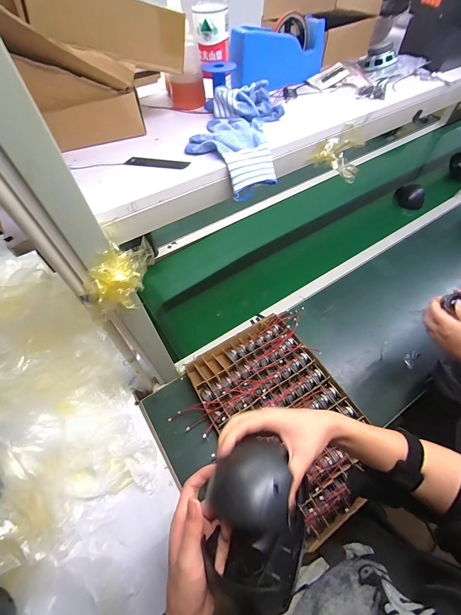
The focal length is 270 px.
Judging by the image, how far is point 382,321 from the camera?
927mm

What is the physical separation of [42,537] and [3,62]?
0.644 metres

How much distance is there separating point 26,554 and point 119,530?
18.0cm

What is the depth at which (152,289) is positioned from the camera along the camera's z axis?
932 mm

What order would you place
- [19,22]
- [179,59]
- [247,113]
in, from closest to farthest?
1. [19,22]
2. [179,59]
3. [247,113]

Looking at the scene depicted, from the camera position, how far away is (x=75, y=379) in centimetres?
64.5

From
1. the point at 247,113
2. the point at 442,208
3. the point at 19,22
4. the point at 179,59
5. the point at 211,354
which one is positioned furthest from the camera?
the point at 442,208

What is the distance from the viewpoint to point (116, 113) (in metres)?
0.435

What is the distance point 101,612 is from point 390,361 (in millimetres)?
828

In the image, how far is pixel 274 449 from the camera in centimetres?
32.5

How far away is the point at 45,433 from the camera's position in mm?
498

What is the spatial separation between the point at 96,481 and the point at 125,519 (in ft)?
0.334

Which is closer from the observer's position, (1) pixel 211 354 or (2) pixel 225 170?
(2) pixel 225 170

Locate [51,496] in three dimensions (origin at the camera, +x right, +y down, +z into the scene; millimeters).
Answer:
(-351, 372, 534)

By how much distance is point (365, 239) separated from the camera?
114.4cm

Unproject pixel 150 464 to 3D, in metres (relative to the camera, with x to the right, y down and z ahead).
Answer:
(-0.179, 0.352, 0.610)

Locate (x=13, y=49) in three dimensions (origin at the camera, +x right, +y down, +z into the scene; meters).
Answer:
(-0.265, -0.315, 0.332)

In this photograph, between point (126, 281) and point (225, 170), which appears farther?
point (225, 170)

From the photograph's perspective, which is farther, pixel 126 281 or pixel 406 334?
pixel 406 334

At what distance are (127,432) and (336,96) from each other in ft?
2.749

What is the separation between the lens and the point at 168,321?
0.911m

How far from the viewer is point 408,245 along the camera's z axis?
1.012 m

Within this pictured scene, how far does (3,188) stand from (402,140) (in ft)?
6.566
